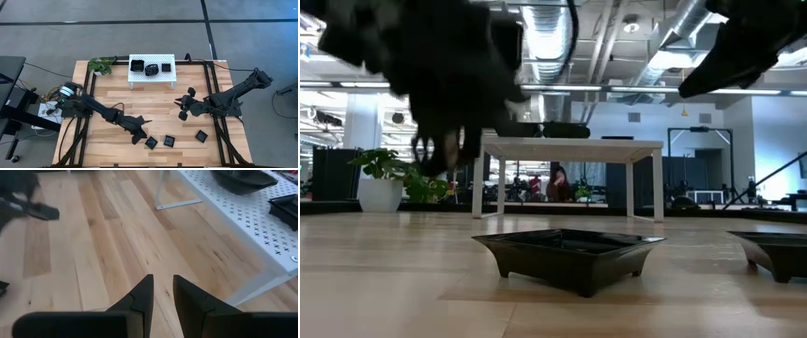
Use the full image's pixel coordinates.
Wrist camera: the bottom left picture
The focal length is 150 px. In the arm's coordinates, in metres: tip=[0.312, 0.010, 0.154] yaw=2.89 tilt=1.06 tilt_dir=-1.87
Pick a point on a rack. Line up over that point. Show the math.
Rack: pixel (242, 221)
Spot straight below the gripper: (147, 335)
Gap right in the image ≈ 0.122 m
Gap up in the image ≈ 0.115 m
Image right, in the arm's axes = (cos(yaw), sin(yaw)) = (cos(2.89), sin(2.89)) = (-0.969, 0.249)
Image up, in the arm's axes = (-sin(yaw), cos(yaw)) = (-0.249, -0.969)
Move = gap right × image right + gap up × image up = 0.122 × (-0.969, 0.249) + 0.115 × (-0.249, -0.969) = (-0.147, -0.081) m
Target = tip + move = (0.312, 0.010) + (-0.147, -0.081) = (0.165, -0.071) m
Length of the move = √((-0.147)² + (-0.081)²) = 0.168 m
Lined up before the move (within 0.02 m)? 0.168 ≥ 0.02, so no
